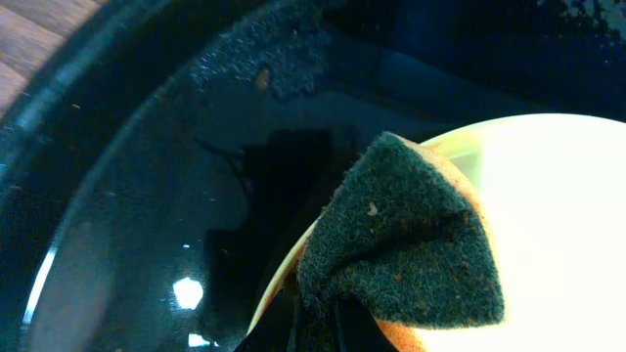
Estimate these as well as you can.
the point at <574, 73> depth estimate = 112 millimeters
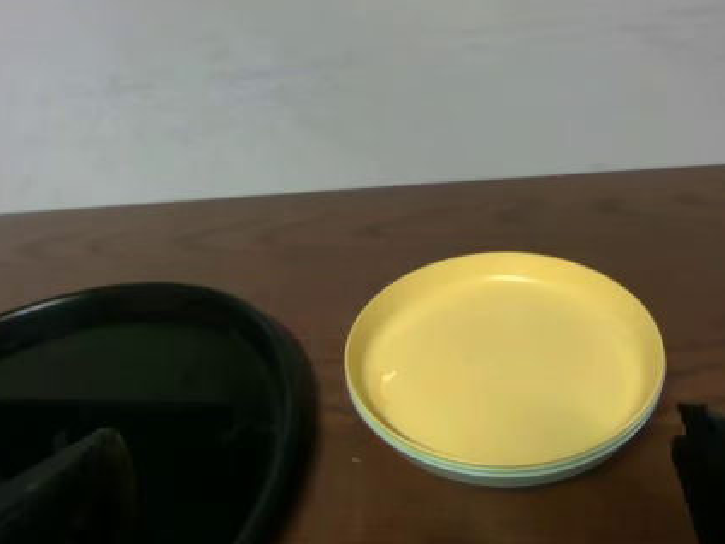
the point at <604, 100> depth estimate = 548 millimeters
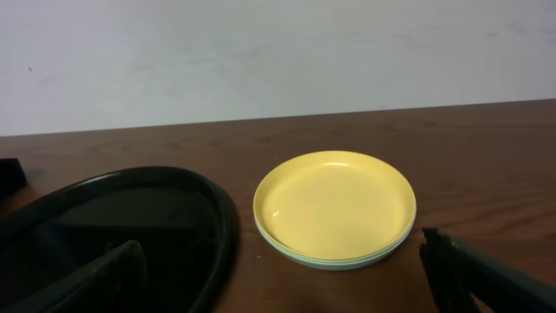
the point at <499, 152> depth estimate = 414 millimeters
